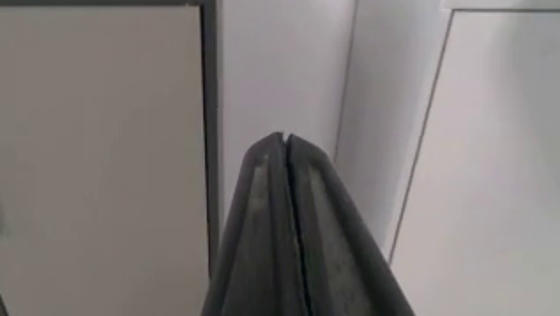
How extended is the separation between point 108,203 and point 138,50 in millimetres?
167

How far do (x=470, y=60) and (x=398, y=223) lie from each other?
0.183 m

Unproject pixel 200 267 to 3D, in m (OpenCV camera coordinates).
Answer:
(-0.084, 0.114, 0.610)

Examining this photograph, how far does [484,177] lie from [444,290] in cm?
16.7

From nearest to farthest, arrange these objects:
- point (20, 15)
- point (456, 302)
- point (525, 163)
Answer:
point (20, 15)
point (525, 163)
point (456, 302)

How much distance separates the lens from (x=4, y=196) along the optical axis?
0.536m

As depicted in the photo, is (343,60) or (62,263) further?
(343,60)

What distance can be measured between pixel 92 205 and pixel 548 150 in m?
0.417

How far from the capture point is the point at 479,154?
0.537 meters

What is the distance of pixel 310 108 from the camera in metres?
0.832

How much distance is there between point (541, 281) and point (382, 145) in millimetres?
241

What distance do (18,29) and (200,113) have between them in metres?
0.153

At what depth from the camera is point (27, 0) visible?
42.3cm

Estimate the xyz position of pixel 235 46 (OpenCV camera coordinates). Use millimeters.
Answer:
(-59, -144, 765)

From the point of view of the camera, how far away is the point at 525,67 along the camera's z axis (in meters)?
0.482

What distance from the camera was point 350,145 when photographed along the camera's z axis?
30.43 inches

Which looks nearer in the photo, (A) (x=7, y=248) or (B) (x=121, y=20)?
(B) (x=121, y=20)

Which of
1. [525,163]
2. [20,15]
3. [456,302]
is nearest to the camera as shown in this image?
[20,15]

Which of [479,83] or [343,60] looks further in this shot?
[343,60]

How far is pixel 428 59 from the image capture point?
1.595 ft

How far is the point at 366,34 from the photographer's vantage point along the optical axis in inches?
27.17

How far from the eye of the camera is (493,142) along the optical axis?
52.9cm

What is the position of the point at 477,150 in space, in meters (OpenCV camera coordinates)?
(0.173, -0.006, 0.534)
